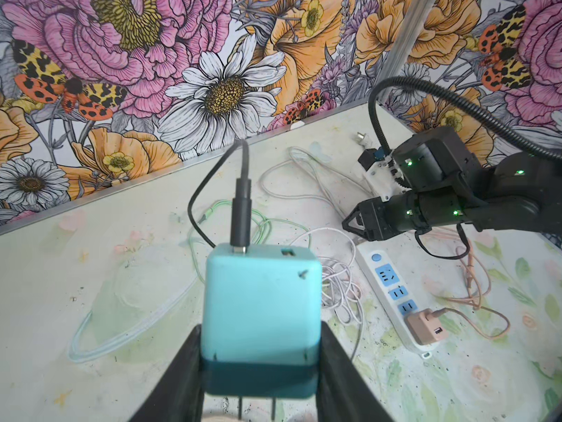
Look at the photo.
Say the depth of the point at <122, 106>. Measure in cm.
44.3 cm
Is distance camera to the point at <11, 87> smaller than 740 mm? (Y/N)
Y
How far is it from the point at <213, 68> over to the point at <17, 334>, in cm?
58.0 cm
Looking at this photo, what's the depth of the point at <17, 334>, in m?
0.365 m
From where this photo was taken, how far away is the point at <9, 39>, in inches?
11.8 in
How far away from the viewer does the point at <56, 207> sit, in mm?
506 mm
